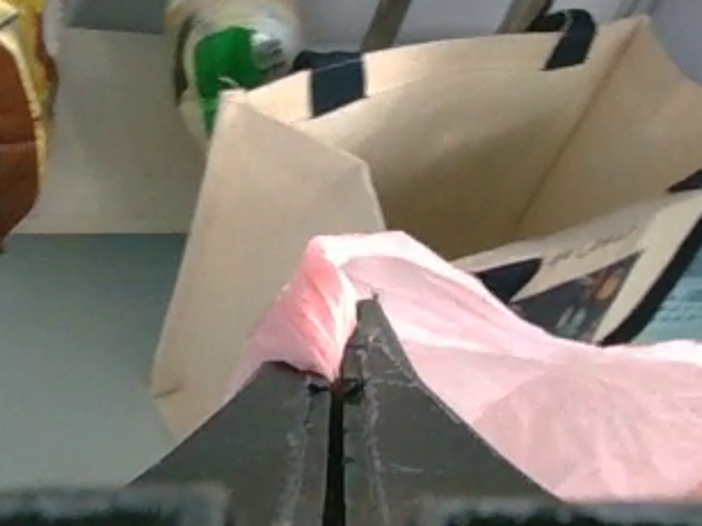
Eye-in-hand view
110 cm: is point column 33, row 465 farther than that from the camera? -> no
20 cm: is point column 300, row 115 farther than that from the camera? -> yes
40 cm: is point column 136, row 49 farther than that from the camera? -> yes
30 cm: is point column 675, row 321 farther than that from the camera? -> yes
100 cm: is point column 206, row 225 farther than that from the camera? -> no
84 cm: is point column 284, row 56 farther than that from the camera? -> no
